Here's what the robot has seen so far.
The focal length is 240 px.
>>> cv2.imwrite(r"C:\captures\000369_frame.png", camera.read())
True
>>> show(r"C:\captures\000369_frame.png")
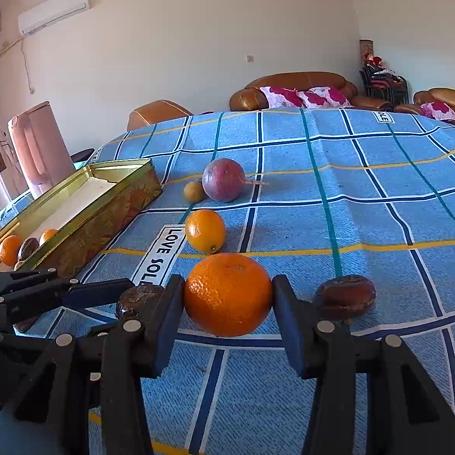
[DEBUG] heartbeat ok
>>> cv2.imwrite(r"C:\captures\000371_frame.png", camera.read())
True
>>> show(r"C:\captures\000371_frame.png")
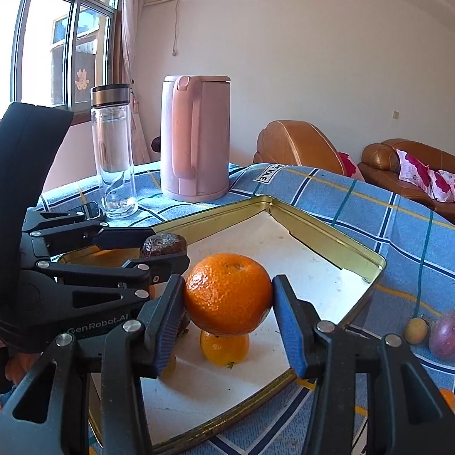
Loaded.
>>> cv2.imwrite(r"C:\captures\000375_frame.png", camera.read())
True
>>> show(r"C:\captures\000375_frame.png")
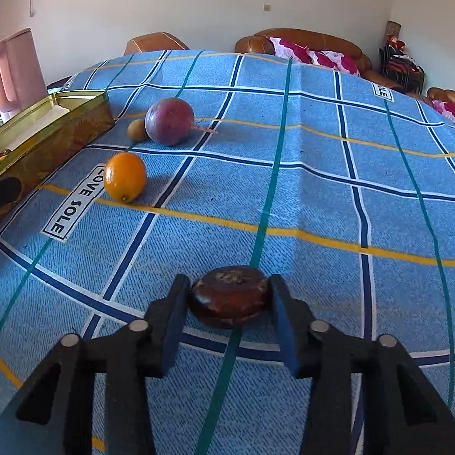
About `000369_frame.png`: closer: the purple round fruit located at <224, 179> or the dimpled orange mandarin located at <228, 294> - the dimpled orange mandarin
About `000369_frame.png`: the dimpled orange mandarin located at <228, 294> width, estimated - 0.042 m
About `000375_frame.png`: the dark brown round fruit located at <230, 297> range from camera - 0.098 m
